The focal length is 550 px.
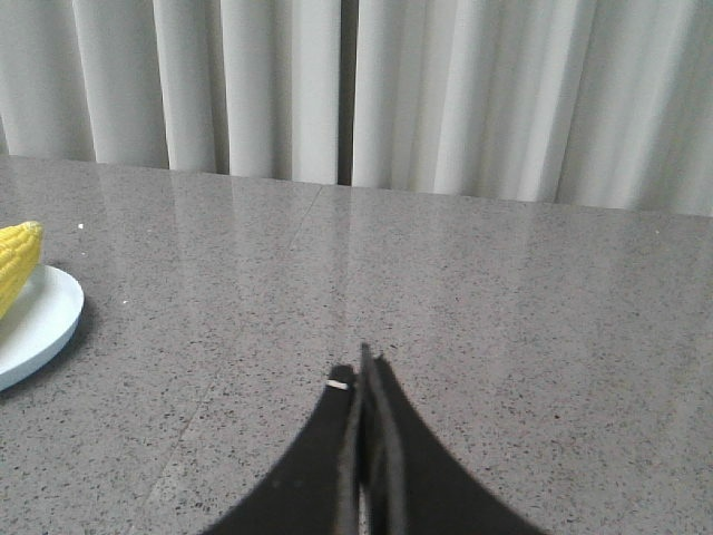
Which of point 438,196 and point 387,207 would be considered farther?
point 438,196

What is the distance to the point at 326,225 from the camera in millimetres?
631

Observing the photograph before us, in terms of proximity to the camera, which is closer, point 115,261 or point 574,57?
point 115,261

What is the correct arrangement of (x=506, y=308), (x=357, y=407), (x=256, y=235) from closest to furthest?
(x=357, y=407), (x=506, y=308), (x=256, y=235)

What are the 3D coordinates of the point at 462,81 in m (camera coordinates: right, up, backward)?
(0.136, 0.213, -0.679)

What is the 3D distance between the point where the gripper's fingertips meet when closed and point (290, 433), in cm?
24.5

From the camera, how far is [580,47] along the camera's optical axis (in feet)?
2.136

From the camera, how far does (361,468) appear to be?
90mm

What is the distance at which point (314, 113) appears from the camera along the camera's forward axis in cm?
72.5

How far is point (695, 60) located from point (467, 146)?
281 millimetres

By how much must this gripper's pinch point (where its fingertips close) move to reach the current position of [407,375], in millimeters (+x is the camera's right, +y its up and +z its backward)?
(37, -56, -282)

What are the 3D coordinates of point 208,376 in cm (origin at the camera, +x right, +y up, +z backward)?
(-10.1, -8.6, -38.8)

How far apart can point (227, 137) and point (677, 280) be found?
0.581 meters

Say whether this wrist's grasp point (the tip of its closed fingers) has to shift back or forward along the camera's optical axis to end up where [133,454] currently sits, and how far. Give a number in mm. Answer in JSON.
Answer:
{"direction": "forward", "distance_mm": 207}

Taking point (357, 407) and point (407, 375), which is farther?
point (407, 375)

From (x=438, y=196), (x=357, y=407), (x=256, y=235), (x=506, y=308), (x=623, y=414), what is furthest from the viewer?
(x=438, y=196)

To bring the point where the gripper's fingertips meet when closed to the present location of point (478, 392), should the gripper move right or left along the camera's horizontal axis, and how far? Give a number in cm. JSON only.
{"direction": "right", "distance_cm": 8.5}

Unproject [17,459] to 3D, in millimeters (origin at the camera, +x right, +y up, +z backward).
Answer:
(-192, -118, -317)

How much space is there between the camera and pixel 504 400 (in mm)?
379

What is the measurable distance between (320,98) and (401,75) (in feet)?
0.356

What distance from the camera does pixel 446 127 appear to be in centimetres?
71.0

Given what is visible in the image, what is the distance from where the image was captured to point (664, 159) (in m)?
0.715

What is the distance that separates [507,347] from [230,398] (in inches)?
8.51

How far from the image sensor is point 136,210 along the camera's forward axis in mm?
646

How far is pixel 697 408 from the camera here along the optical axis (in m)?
0.381

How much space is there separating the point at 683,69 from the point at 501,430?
0.538 meters

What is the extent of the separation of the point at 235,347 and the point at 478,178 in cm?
46.0
